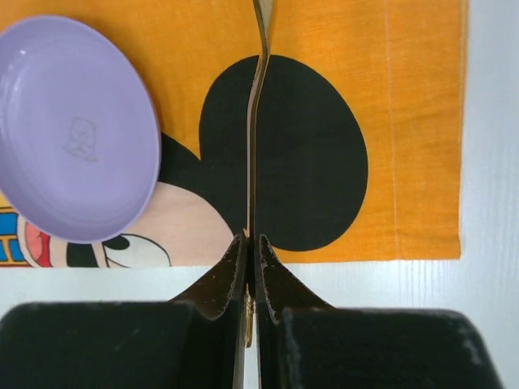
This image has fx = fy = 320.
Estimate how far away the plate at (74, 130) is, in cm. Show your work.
Real span ~ 19.5 cm
Opposite edges: (80, 23), (80, 242)
Span in pixels = 242 - 23 = 219 px
Distance = focal length * real span / span in pixels = 320 * 19.5 / 219 = 28.5 cm
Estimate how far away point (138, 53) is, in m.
0.271
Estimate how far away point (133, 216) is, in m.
0.288
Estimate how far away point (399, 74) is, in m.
0.226
